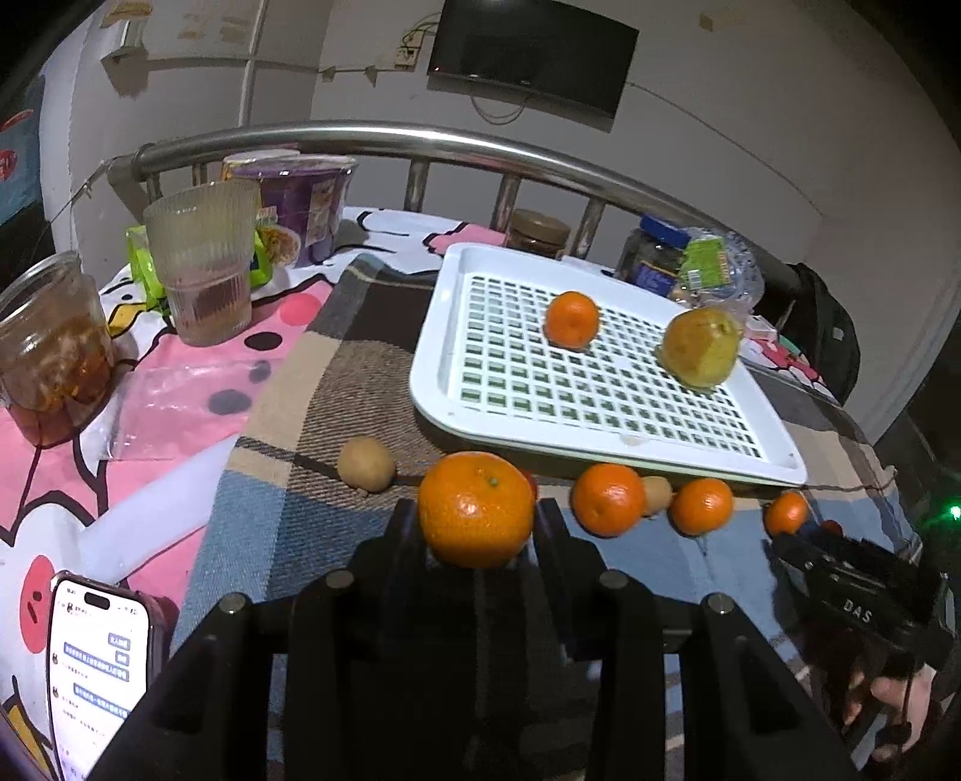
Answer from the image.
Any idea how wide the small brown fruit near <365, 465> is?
2.7 cm
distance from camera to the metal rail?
43.6 cm
